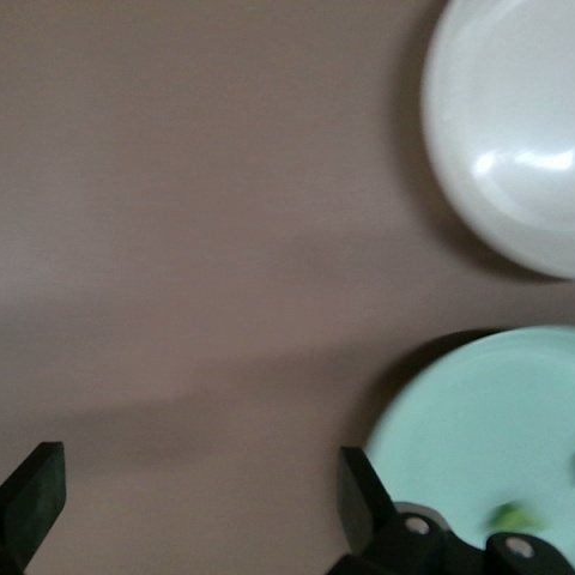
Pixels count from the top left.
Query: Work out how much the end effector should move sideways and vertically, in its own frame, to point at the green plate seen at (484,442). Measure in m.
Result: right 0.165 metres and down 0.040 metres
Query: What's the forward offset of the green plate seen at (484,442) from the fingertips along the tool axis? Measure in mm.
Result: ~115 millimetres
